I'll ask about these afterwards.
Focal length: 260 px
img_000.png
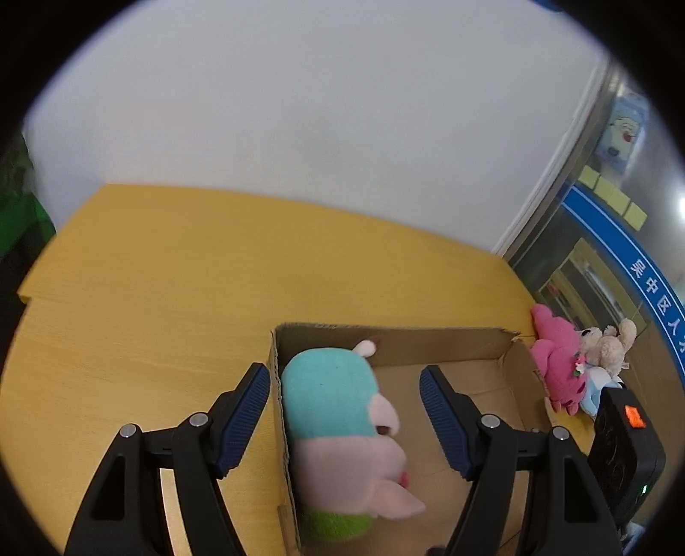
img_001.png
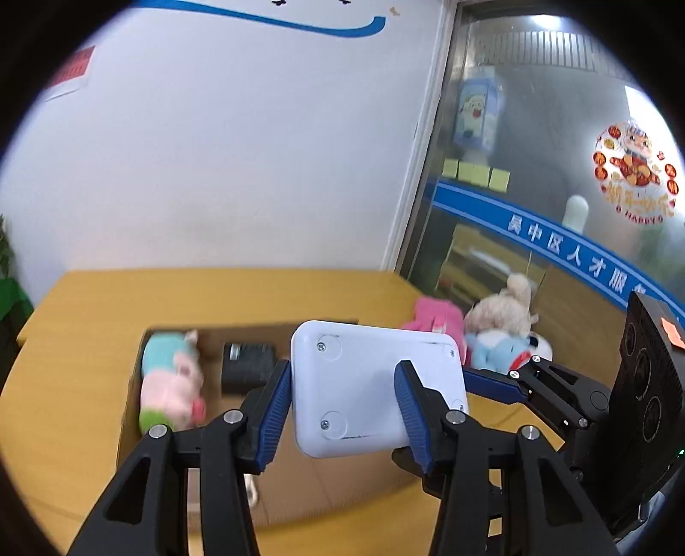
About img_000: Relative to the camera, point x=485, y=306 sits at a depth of fifty-seven centimetres.
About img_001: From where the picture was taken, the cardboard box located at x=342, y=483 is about thirty-one centimetres away.
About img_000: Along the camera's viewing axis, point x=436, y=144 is fifty-seven centimetres out.
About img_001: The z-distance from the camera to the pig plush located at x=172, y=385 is twenty-eight centimetres.
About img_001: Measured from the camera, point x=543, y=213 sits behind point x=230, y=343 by fourteen centimetres.
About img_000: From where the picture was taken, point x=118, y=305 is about twenty-five centimetres away.
